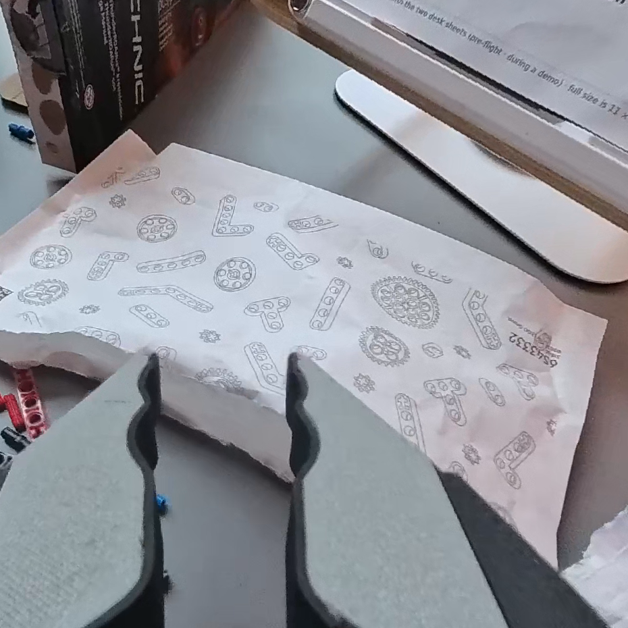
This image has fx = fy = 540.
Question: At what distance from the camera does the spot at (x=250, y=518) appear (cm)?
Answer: 19.1 centimeters

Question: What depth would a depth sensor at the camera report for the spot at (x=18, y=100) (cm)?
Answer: 32.9 centimeters

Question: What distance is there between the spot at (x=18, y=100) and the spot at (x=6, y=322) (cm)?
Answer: 19.2 centimeters

